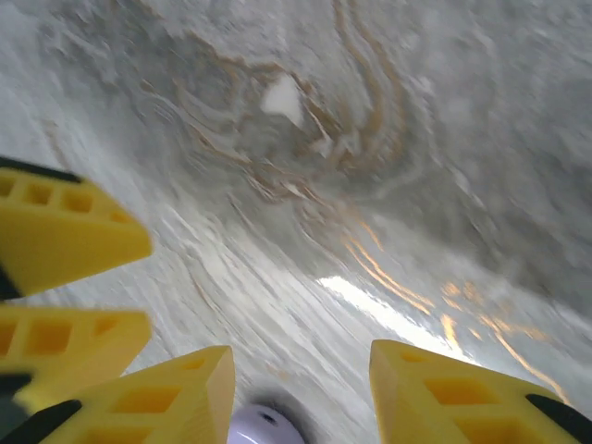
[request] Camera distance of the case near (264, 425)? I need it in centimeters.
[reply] 17.1
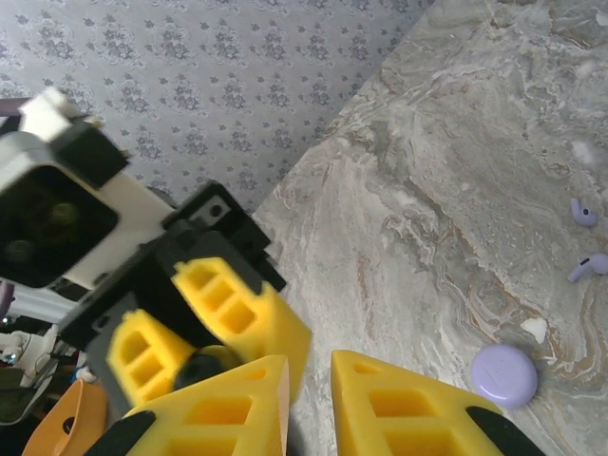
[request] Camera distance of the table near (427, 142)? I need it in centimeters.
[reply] 51.1
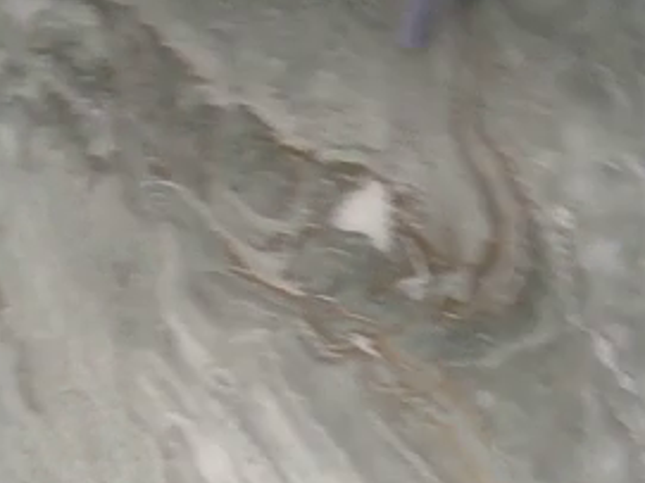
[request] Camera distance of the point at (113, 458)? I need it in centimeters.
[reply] 32.1
